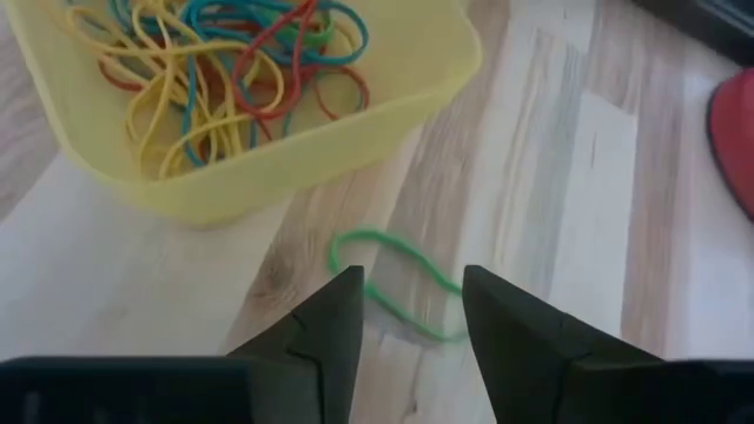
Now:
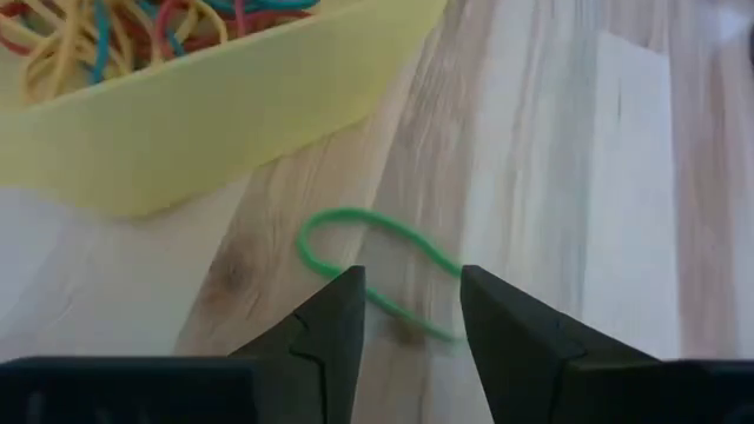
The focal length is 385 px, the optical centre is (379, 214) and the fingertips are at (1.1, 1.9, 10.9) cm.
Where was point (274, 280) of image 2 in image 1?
[308, 282]
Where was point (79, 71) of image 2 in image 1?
[171, 110]
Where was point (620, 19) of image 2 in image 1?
[601, 81]
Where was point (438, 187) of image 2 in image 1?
[440, 216]
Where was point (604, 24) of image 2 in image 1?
[588, 84]
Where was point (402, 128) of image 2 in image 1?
[414, 166]
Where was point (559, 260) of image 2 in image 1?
[531, 279]
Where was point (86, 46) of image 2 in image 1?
[178, 90]
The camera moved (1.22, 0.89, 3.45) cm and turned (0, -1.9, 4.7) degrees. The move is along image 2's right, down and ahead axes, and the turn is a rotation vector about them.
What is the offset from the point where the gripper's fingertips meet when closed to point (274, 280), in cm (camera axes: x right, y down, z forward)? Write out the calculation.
Same point in image 1: (308, 282)
Lens distortion: small
Corrected for the turn = (308, 282) rotated by (0, 1.9, -4.7) degrees = (327, 287)
Parallax in x = 327 − 274 = 53 px
Pixels from centre = 327 − 379 = -52 px
Depth = (focal length × move right − pixels from centre × move ahead) ÷ parallax = (385 × 1.22 − (-52) × 3.45) ÷ 53 = (469.7 − (-179.4)) ÷ 53 = 649.1 ÷ 53 = 12.2 cm
Right of the camera = (x − centre x) × depth ÷ focal length = (274 − 379) × 12.2 ÷ 385 = -3.3 cm
Down from the camera = (y − centre y) × depth ÷ focal length = (280 − 214) × 12.2 ÷ 385 = 2.1 cm
Offset = (right, down, depth) − fingertips = (-3.3, 2.1, 12.2) − (1.1, 1.9, 10.9) = (-4.4, 0.2, 1.3) cm
Would closing now pinch that exact spot? maybe
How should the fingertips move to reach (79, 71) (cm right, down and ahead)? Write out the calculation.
Same point in image 1: (171, 110)
Lens distortion: small
Corrected for the turn = (171, 110) rotated by (0, 1.9, -4.7) degrees = (180, 128)
Parallax in x = 180 − 79 = 101 px
Pixels from centre = 180 − 379 = -199 px
Depth = (focal length × move right − pixels from centre × move ahead) ÷ parallax = (385 × 1.22 − (-199) × 3.45) ÷ 101 = (469.7 − (-686.55)) ÷ 101 = 1156.25 ÷ 101 = 11.4 cm
Right of the camera = (x − centre x) × depth ÷ focal length = (79 − 379) × 11.4 ÷ 385 = -8.9 cm
Down from the camera = (y − centre y) × depth ÷ focal length = (71 − 214) × 11.4 ÷ 385 = -4.2 cm
Offset = (right, down, depth) − fingertips = (-8.9, -4.2, 11.4) − (1.1, 1.9, 10.9) = (-10.0, -6.1, 0.5) cm
Would closing now pinch that exact spot? no
